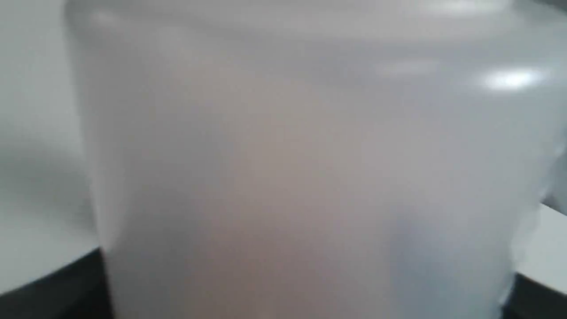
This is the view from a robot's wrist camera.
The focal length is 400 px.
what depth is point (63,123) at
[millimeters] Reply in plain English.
The depth is 453 millimetres.
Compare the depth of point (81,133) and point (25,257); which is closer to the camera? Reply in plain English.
The closer one is point (25,257).
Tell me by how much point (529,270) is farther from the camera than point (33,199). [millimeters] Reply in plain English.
61 millimetres, approximately.
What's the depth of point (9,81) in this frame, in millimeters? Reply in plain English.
About 477 millimetres from the camera.
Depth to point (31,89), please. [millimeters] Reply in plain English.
I'd say 477 millimetres.
